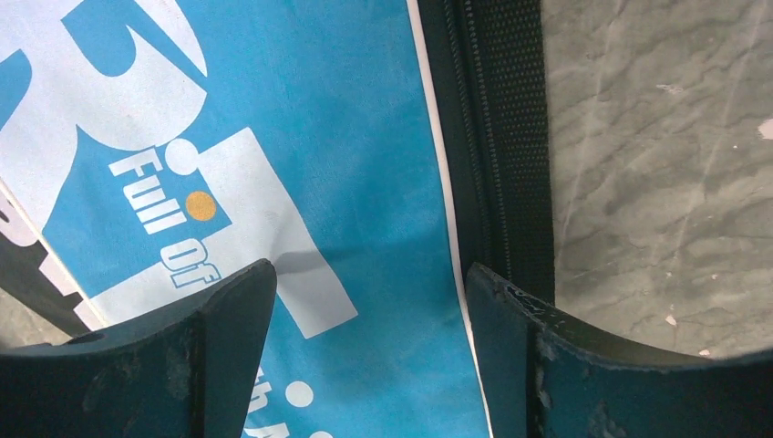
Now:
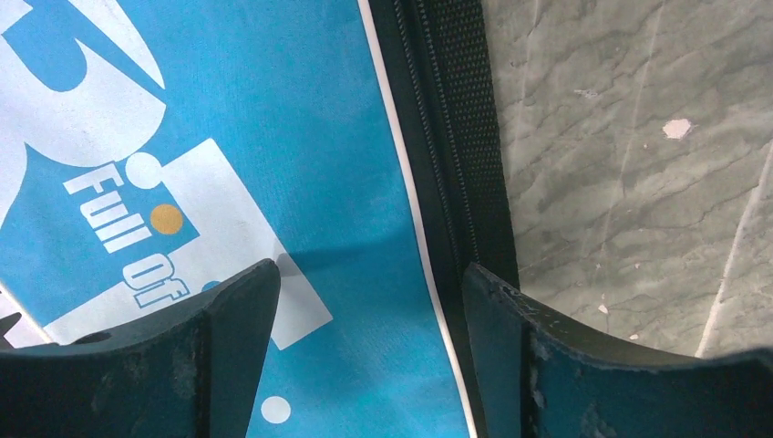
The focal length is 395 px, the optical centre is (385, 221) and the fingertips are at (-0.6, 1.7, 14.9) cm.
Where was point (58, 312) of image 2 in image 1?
[103, 286]
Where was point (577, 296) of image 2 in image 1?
[642, 305]
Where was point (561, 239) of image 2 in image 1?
[628, 244]
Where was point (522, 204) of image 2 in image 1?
[588, 206]
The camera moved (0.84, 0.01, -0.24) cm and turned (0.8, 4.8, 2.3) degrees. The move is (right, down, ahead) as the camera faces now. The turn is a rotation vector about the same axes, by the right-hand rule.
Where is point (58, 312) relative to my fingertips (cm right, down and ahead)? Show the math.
Match in image 1: (103, 286)
Lens distortion: small
Without the rotation = (103, 286) rotated by (-0.8, -4.8, -2.3) degrees = (52, 309)
Shift in x = 52 - 58 = -6 px, too small to triangulate
Estimated depth ~ 17.6 cm
Right of the camera ~ -14.8 cm
Down from the camera ~ 4.1 cm
Offset = (right, down, depth) - fingertips = (-14.8, 4.1, 17.6) - (-0.6, 1.7, 14.9) = (-14.2, 2.4, 2.7) cm
Is that point where the fingertips would close? no
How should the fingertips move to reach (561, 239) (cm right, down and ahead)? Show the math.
Match in image 1: (628, 244)
Lens distortion: small, but the point shifts too little to triangulate reliably
Estimated depth ~ 14.2 cm
Right of the camera = (x - centre x) * depth / focal length = (561 - 385) * 14.2 / 395 = 6.3 cm
Down from the camera = (y - centre y) * depth / focal length = (239 - 221) * 14.2 / 395 = 0.6 cm
Offset = (right, down, depth) - fingertips = (6.3, 0.6, 14.2) - (-0.6, 1.7, 14.9) = (6.9, -1.1, -0.7) cm
Is that point where the fingertips would close? no
